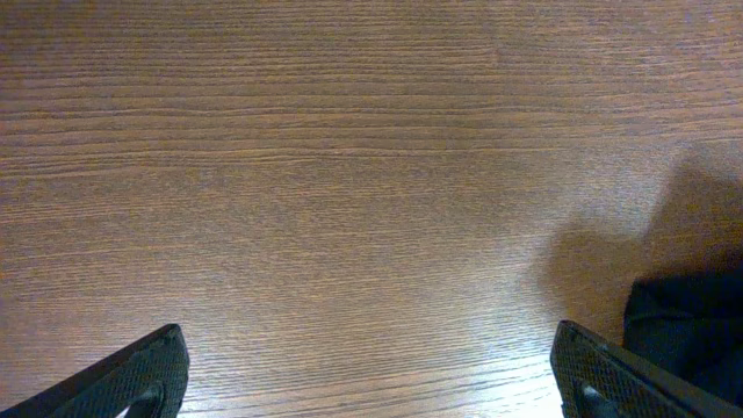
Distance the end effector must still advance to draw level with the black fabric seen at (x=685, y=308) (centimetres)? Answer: 12.4 centimetres
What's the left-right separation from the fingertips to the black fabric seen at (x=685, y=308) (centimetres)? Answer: 20.9 centimetres to the right
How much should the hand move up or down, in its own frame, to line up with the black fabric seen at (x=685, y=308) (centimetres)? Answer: 9.6 centimetres down
